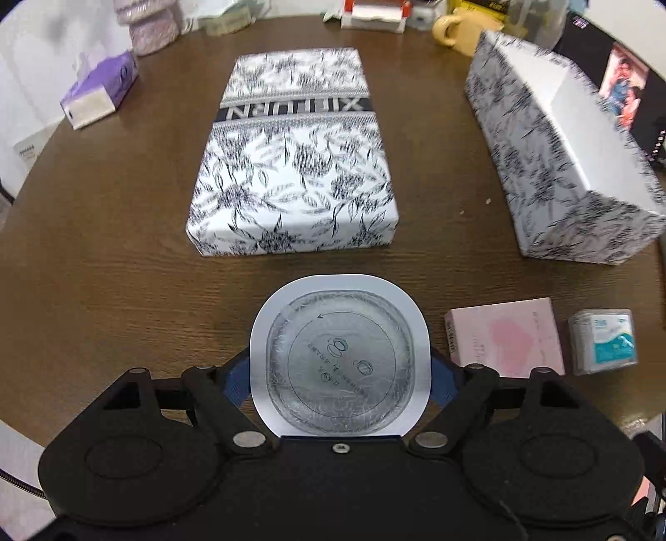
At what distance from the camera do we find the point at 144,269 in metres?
0.235

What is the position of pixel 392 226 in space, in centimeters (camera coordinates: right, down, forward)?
(3.7, -3.5, 22.4)

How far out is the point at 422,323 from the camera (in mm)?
129

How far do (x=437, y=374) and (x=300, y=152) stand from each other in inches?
7.87

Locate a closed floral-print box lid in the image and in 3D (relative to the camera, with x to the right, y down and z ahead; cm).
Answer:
[291,157], at (-4.0, -9.4, 23.7)

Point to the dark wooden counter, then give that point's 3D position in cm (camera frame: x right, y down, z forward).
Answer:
(103,258), at (-23.2, -1.5, 23.9)

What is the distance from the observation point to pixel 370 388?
121mm

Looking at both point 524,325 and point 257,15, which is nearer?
point 524,325

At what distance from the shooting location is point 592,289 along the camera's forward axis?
0.782 ft

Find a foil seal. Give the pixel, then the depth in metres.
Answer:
[339, 353], 0.125 metres

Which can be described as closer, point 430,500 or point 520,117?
point 430,500

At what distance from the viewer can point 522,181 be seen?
242mm

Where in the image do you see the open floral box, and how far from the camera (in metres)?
[553,153], 0.189 metres

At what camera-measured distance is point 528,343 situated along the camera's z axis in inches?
7.86

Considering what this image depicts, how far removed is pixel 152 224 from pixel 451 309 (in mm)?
271

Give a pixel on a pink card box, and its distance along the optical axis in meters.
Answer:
[505, 336], 0.202 meters

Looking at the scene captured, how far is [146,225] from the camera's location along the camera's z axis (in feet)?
0.832

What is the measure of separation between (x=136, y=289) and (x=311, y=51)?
0.341m

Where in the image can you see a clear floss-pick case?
(604, 340)

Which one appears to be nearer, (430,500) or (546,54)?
(430,500)

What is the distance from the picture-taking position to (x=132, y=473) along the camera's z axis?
0.041 meters

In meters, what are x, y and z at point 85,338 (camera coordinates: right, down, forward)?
(-0.232, 0.059, 0.206)

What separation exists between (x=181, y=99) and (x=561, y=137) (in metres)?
0.444
